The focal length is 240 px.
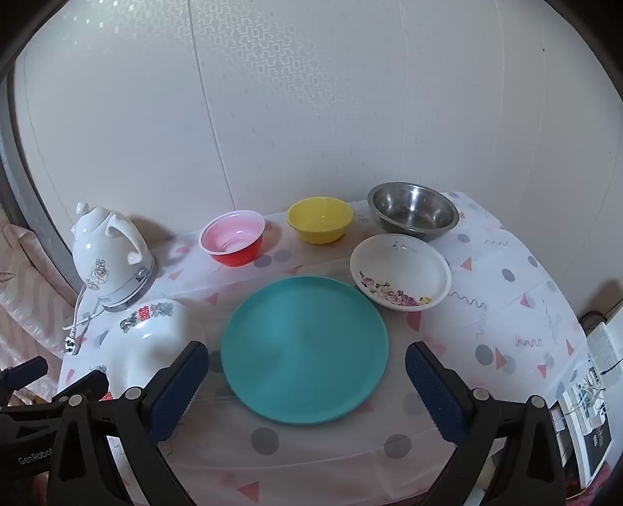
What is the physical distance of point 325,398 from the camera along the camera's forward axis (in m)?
0.232

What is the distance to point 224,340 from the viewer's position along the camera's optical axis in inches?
11.12

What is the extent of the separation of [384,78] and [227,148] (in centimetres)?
33.8

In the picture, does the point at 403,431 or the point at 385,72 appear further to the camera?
the point at 385,72

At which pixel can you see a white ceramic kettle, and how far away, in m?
(109,257), 0.290 m

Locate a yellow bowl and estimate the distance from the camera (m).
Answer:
(319, 220), 0.455 m

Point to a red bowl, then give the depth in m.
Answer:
(234, 241), 0.435 m

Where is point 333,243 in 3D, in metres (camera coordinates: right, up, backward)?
(0.048, 0.045, -0.413)

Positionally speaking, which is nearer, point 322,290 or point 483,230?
point 322,290

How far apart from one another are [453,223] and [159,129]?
1.783 feet

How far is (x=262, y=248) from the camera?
0.419 meters

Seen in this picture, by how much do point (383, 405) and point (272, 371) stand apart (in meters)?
0.133

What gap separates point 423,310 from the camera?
305 mm

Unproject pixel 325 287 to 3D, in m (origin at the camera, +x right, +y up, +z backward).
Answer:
(0.028, -0.025, -0.336)

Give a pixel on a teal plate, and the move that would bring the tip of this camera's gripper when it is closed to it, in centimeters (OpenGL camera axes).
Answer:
[304, 350], offset (-0.3, -6.0, -14.9)

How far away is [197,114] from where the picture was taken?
322 mm

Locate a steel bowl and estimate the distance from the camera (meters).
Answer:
[413, 212], 0.452 meters

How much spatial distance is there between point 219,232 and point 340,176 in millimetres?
276

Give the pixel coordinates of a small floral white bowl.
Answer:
[401,273]

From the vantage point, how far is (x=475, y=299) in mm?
304

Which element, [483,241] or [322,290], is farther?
[483,241]

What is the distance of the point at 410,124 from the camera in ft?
1.382

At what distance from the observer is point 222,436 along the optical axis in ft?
0.688
